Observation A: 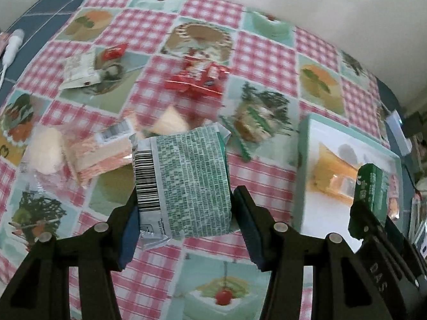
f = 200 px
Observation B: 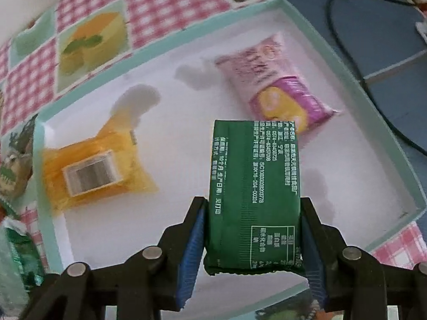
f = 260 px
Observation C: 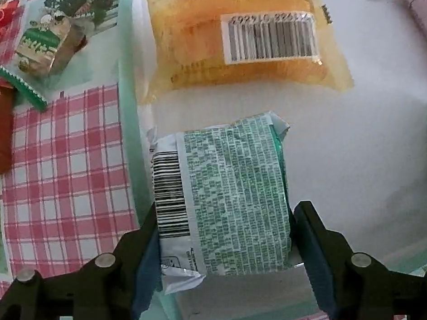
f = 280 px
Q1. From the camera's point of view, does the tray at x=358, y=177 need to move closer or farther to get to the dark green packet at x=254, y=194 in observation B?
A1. closer

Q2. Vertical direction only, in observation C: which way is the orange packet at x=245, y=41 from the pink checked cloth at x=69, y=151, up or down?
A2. up

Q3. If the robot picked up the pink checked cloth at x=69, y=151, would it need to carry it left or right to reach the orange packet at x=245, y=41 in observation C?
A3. right

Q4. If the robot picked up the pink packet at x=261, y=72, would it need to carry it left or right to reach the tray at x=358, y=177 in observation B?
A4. right

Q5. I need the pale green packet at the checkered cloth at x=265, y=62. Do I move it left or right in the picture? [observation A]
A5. right

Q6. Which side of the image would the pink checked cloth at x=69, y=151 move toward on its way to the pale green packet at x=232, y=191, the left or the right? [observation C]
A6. right

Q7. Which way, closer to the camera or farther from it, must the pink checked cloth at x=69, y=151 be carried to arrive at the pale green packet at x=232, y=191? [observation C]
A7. closer

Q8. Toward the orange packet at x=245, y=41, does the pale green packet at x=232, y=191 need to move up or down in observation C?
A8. up

